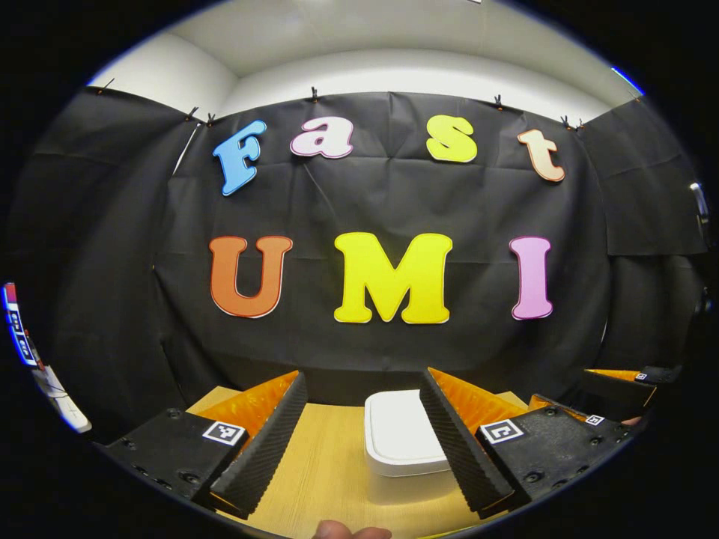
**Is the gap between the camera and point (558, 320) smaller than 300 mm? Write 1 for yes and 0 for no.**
0

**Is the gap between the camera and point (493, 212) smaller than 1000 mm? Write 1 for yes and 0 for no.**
1

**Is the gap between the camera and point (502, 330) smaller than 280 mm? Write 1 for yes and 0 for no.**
0

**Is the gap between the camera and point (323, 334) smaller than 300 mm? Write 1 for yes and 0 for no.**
0

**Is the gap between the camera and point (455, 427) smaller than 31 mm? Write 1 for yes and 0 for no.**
0

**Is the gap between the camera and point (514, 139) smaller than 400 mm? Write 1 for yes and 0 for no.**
0

